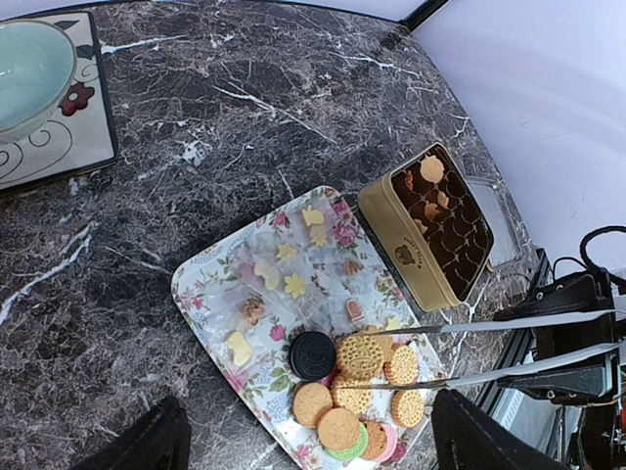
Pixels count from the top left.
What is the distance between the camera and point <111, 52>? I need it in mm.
285 mm.

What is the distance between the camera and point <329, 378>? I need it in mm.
300 mm.

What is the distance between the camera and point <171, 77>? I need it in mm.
317 mm.

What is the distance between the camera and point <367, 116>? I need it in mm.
478 mm.

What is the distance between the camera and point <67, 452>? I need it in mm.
167 mm.

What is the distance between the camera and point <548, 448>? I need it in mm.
490 mm.

